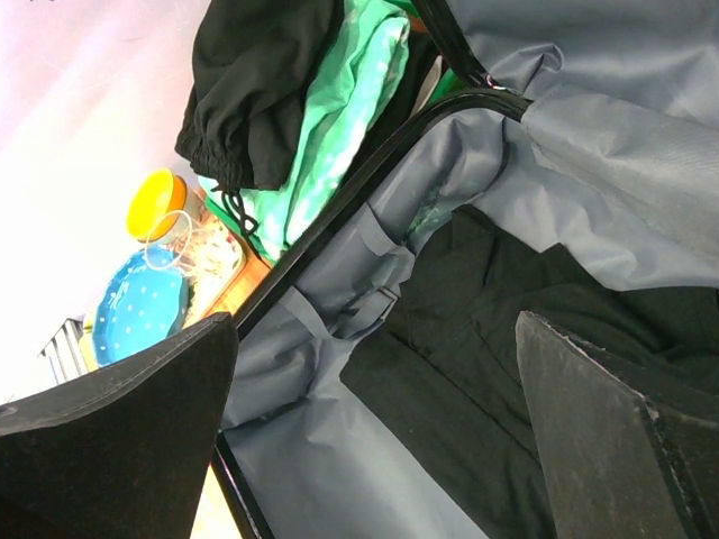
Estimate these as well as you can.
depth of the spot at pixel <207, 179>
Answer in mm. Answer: 595 mm
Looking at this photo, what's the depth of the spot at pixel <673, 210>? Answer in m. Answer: 0.317 m
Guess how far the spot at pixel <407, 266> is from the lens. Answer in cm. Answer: 51.6 cm
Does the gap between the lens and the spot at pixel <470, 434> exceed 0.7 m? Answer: No
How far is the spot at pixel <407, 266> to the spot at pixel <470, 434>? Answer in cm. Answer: 18.5 cm
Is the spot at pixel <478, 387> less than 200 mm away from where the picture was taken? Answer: No
